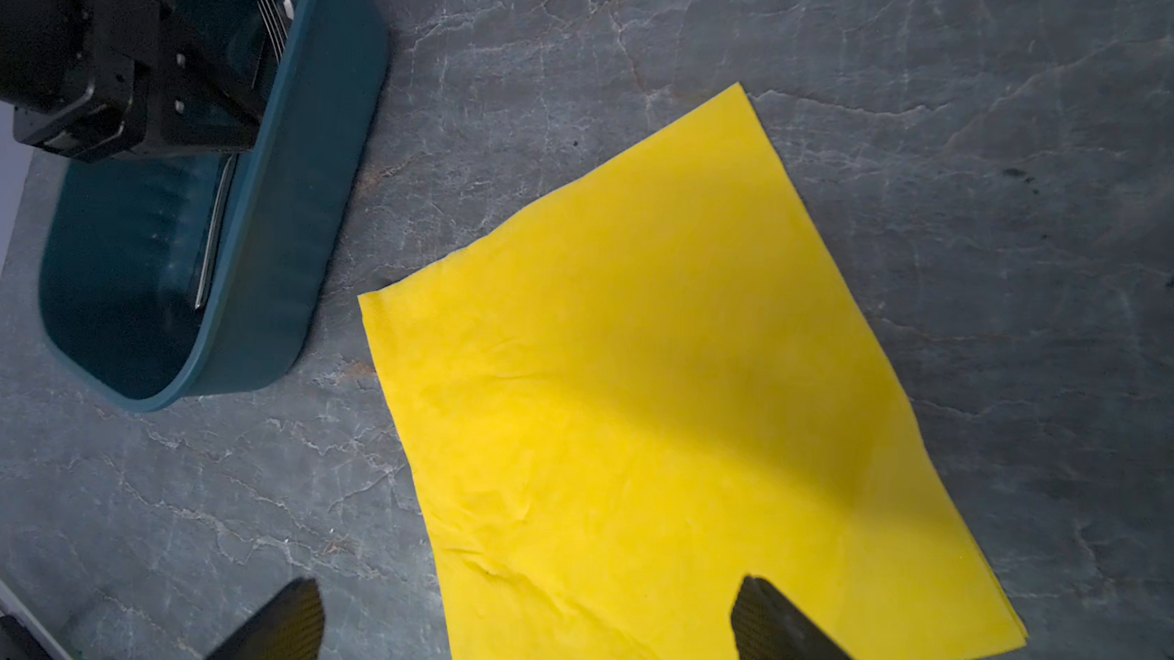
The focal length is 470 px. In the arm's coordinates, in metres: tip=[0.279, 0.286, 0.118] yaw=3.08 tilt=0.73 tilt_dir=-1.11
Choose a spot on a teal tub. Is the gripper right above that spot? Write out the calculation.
Teal tub: pixel (126, 330)
Where the gripper would land: (626, 507)
Gap right in the picture ≈ -0.295 m
Gap up in the picture ≈ 0.083 m
Picture right, in the arm's axes = (cos(yaw), sin(yaw)) = (cos(3.08), sin(3.08)) = (-0.998, 0.062)
Picture up, in the arm's axes = (-sin(yaw), cos(yaw)) = (-0.062, -0.998)
Move = gap right × picture right + gap up × picture up = -0.295 × (-0.998, 0.062) + 0.083 × (-0.062, -0.998) = (0.289, -0.101) m
Goal = tip + move = (0.279, 0.286) + (0.289, -0.101) = (0.568, 0.185) m
Distance to move = √(0.289² + (-0.101)²) = 0.306 m
Lined up (within 0.02 m)? 0.306 ≥ 0.02, so no
